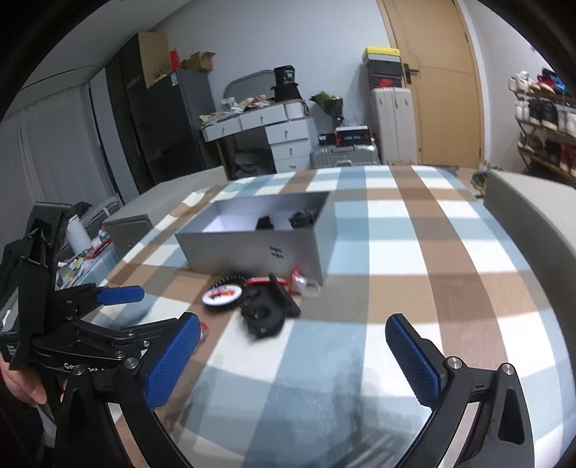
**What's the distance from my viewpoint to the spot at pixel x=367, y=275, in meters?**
0.220 meters

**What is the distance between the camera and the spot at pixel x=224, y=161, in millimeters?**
2017 millimeters

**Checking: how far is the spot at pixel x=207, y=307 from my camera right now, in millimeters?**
224 millimeters

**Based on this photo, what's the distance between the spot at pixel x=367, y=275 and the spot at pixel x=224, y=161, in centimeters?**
215.5 centimeters

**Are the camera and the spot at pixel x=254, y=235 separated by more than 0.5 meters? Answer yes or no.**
no

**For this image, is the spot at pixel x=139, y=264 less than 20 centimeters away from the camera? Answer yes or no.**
no

